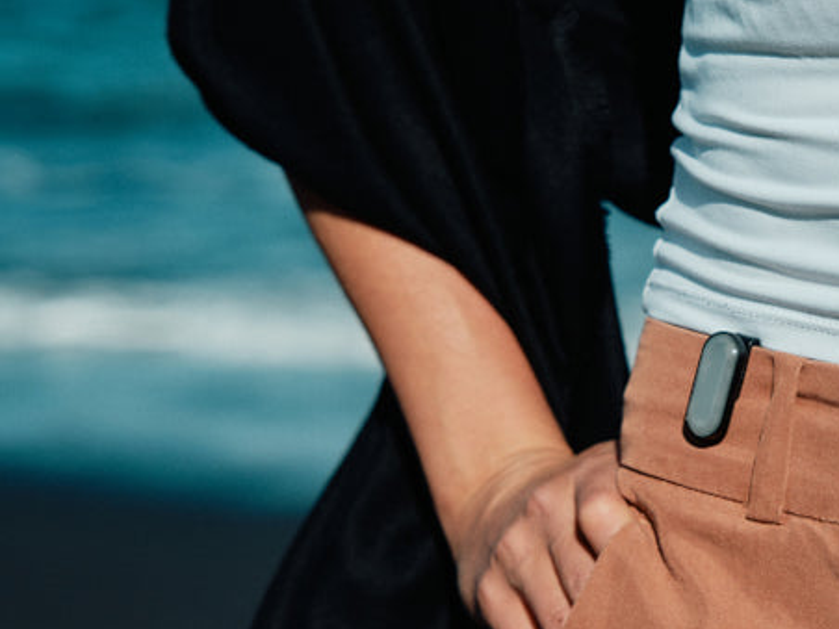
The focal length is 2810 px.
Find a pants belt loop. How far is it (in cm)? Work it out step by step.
Position in the image: (774, 446)
Endpoints: (761, 524), (787, 357)
Apparent span = √((787 - 761)² + (524 - 357)²) = 169 px
Real span ≈ 6.1 cm
Distance from the camera = focal length × real span / apparent span = 2810 × 6.1 / 169 = 101.4 cm
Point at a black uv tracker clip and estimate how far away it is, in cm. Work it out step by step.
Position in the image: (715, 386)
Endpoints: (698, 444), (734, 333)
Apparent span = √((734 - 698)² + (444 - 333)²) = 117 px
Real span ≈ 4.3 cm
Distance from the camera = focal length × real span / apparent span = 2810 × 4.3 / 117 = 103.3 cm
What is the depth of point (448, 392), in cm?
123.8
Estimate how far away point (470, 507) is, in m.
1.218
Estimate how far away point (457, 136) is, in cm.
125.7
